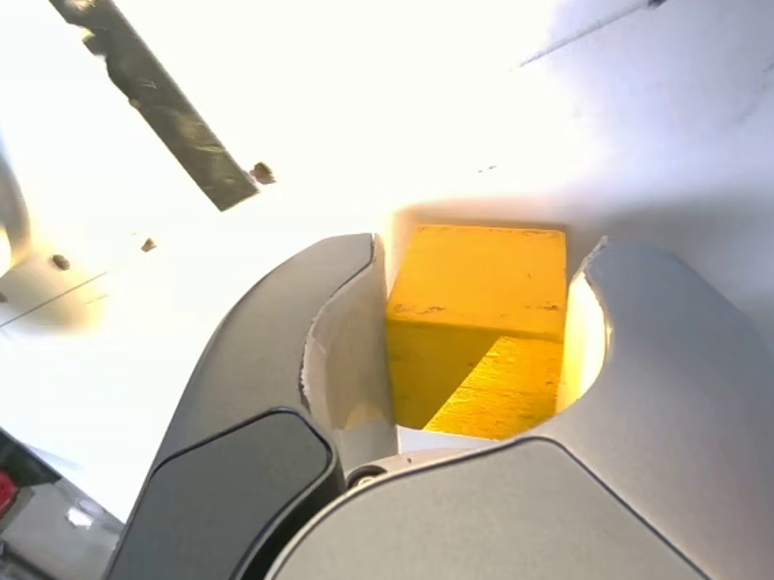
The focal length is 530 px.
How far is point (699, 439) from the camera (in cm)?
6.2
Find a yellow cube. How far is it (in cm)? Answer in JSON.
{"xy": [477, 304], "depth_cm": 11.9}
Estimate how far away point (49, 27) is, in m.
0.152
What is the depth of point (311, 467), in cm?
6.6
